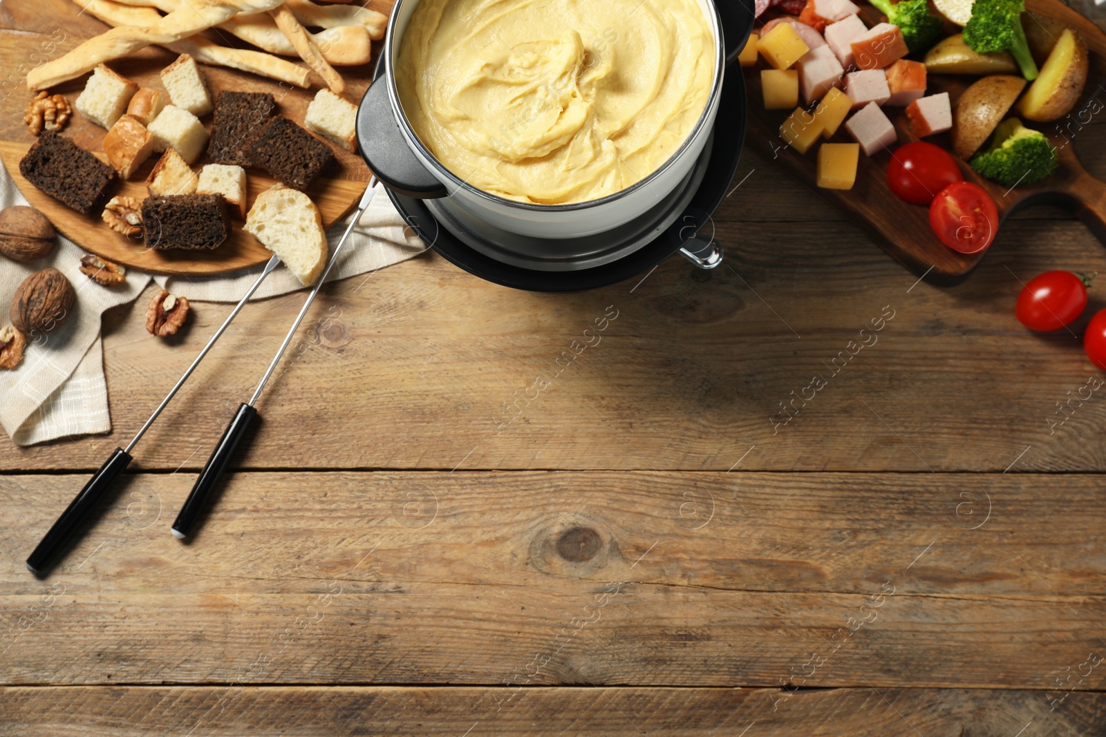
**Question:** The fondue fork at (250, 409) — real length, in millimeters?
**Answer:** about 232mm

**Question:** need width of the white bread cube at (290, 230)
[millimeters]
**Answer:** about 36mm

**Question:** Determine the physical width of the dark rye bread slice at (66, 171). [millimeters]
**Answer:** about 33mm

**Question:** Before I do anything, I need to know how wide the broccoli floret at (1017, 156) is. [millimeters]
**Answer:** about 48mm

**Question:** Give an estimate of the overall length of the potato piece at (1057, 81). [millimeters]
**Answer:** about 53mm

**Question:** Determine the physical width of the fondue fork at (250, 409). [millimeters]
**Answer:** about 9mm

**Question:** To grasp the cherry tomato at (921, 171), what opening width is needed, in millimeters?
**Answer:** about 37mm

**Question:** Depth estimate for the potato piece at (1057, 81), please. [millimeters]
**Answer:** about 558mm

